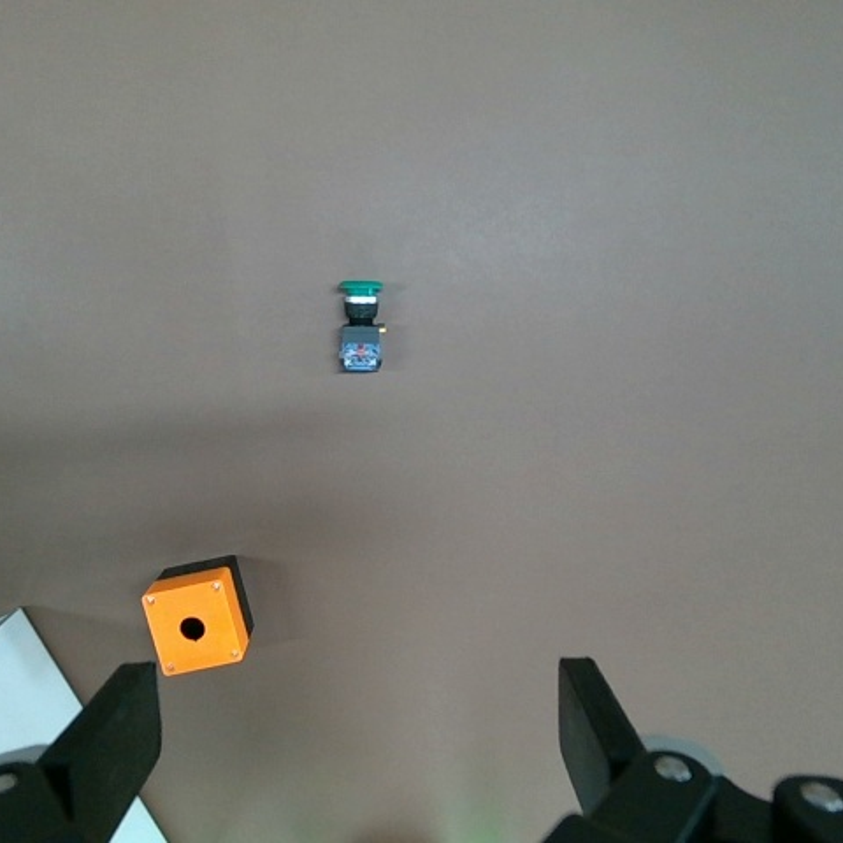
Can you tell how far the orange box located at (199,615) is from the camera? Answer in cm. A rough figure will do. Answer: About 59 cm from the camera.
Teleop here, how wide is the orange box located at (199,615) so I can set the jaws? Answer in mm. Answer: Roughly 85 mm.
